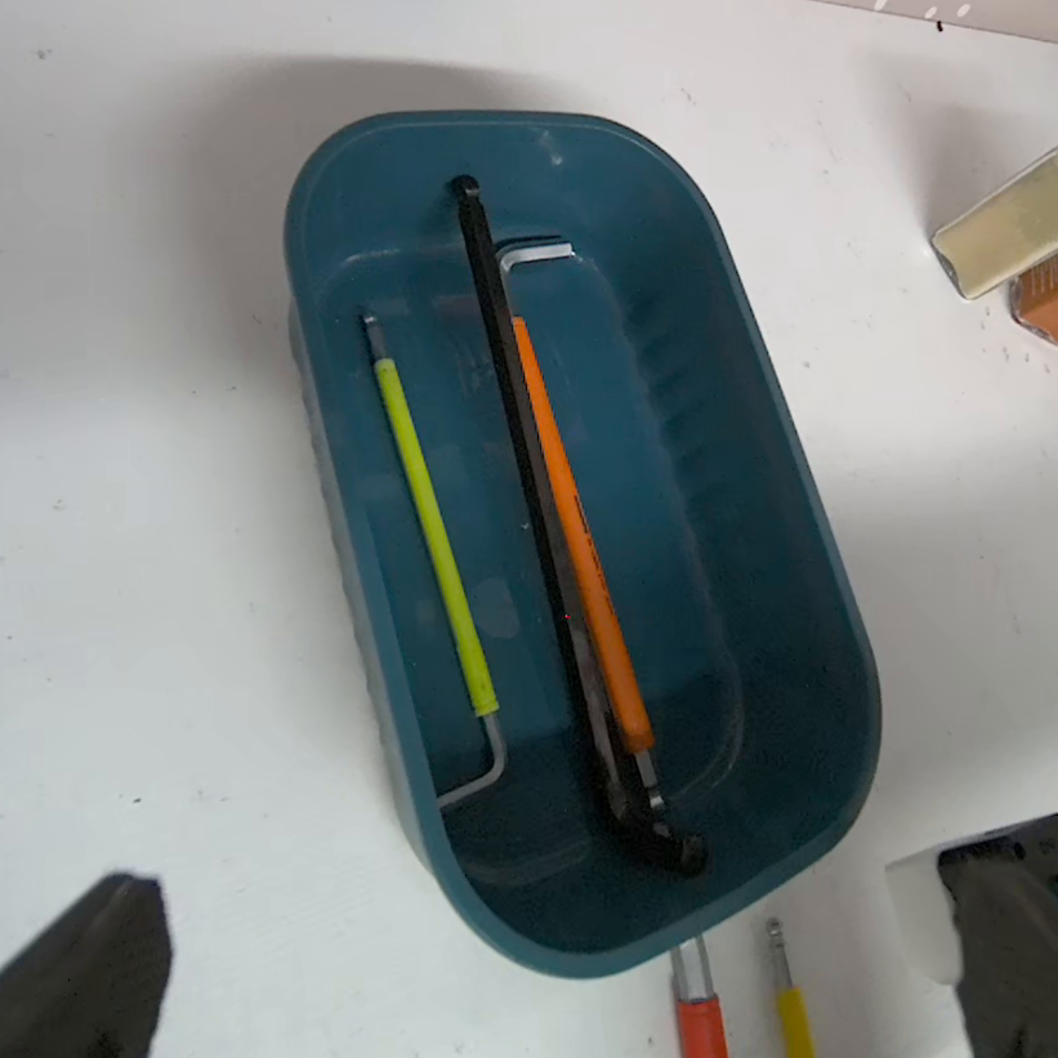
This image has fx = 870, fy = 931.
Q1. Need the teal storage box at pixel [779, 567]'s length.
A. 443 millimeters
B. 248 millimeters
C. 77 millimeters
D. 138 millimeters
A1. B

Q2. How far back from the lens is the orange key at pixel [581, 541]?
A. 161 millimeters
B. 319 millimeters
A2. B

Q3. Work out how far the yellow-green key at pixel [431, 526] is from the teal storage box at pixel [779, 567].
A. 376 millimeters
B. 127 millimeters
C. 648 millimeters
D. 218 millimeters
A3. B

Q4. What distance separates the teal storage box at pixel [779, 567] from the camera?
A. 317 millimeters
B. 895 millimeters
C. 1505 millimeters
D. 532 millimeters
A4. A

